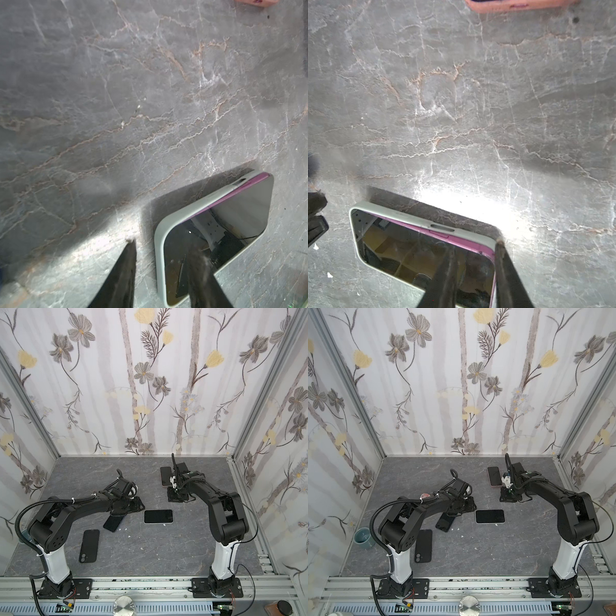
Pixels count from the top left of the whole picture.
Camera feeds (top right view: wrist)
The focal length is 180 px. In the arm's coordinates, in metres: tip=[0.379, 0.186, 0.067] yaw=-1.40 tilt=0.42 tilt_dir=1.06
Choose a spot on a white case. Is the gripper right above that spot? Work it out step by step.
White case: pixel (412, 220)
Going straight down, the gripper lands at: (495, 206)
Gap right in the picture ≈ -0.070 m
Gap up in the picture ≈ -0.017 m
Picture right, in the arm's axes = (cos(yaw), sin(yaw)) = (cos(-1.40), sin(-1.40)) = (0.170, -0.985)
Picture up, in the arm's axes = (-sin(yaw), cos(yaw)) = (0.985, 0.170)
Move = gap right · picture right + gap up · picture up = -0.070 · (0.170, -0.985) + (-0.017) · (0.985, 0.170) = (-0.029, 0.066) m
Goal = tip + move = (0.379, 0.186) + (-0.029, 0.066) = (0.350, 0.252) m
Length of the move = √((-0.029)² + 0.066²) = 0.072 m
Lined up (within 0.02 m)? 0.072 ≥ 0.02, so no
